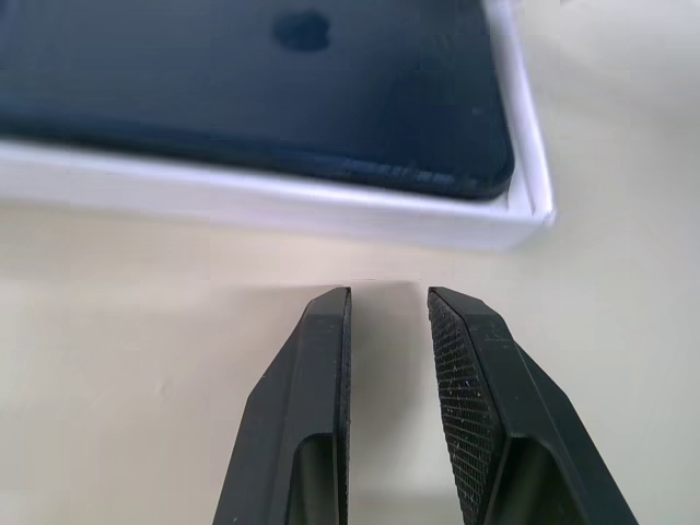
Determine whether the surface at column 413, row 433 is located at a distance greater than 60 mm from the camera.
Yep
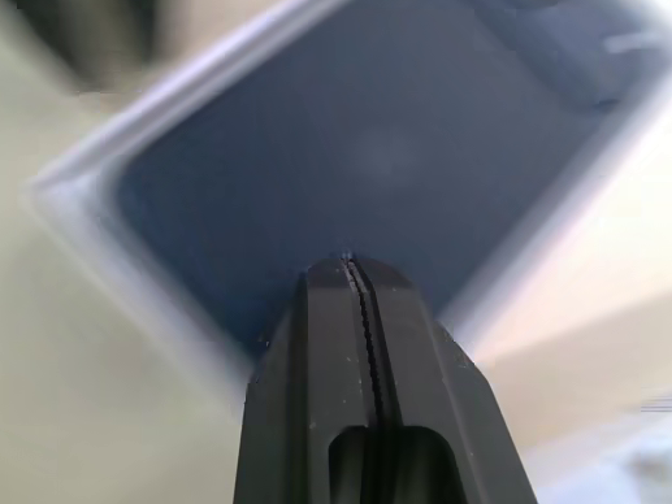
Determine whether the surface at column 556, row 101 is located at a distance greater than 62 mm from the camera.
Yep
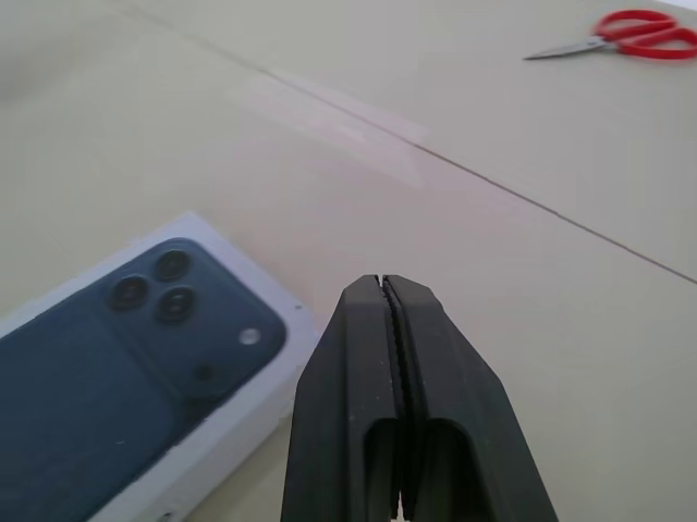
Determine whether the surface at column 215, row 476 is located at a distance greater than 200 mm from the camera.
Nope
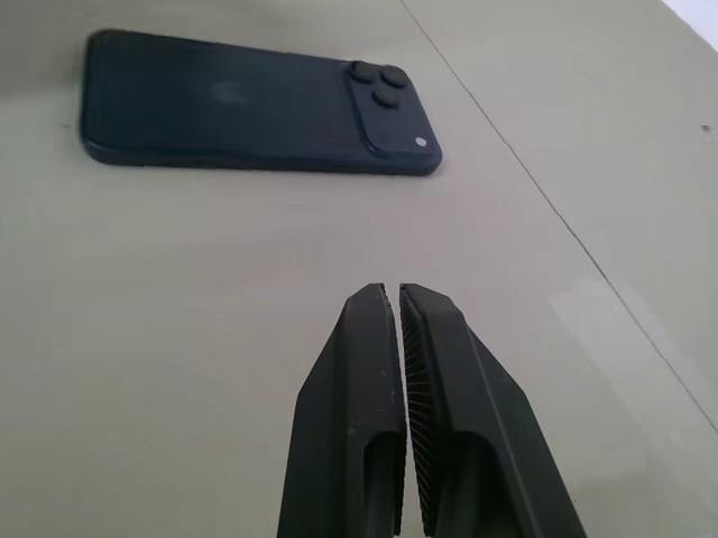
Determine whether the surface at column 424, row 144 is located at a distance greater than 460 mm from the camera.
Nope
